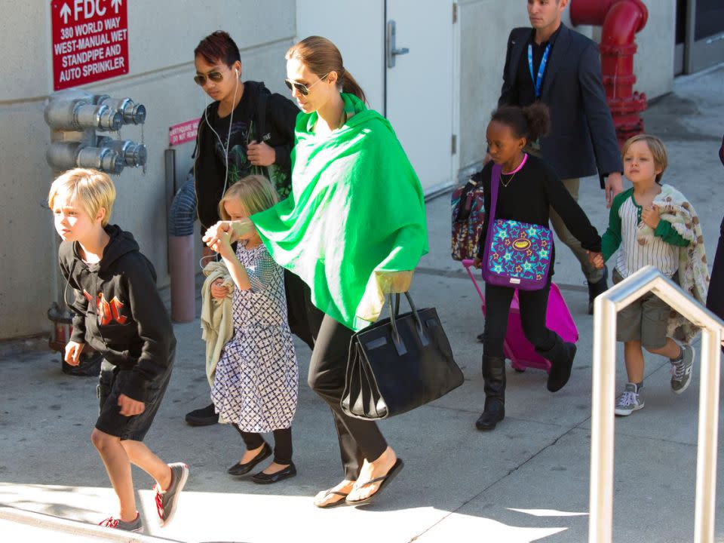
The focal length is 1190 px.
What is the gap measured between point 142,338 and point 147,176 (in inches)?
131

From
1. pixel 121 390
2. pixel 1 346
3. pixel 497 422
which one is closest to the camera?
pixel 121 390

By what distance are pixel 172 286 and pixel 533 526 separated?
3.28 meters

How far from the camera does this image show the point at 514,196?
17.6 ft

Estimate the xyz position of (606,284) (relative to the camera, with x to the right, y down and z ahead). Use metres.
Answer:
(1.46, 0.08, 7.07)

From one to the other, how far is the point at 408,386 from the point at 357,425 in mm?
401

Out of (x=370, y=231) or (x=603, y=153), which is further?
(x=603, y=153)

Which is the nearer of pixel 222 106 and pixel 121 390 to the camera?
pixel 121 390

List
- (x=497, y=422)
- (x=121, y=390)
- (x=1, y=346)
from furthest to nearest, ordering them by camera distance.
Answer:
(x=1, y=346) > (x=497, y=422) > (x=121, y=390)

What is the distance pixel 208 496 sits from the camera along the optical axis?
4773mm

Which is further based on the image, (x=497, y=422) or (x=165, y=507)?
(x=497, y=422)

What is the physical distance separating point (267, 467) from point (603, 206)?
5231 millimetres

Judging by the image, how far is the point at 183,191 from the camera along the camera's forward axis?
7.12 metres

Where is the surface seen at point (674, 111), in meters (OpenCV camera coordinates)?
(3.35, -1.71, 12.76)

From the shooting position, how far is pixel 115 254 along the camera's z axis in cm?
409

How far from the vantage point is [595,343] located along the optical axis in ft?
10.0

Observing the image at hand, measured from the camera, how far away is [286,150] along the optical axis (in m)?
5.42

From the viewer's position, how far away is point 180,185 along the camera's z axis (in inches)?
299

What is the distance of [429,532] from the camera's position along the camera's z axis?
4430mm

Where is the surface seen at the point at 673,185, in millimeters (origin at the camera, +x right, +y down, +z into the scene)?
(2552, -708, 9758)

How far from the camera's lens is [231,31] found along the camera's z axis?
7836 mm

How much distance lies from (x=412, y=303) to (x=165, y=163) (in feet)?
11.7

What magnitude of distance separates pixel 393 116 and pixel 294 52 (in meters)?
5.08
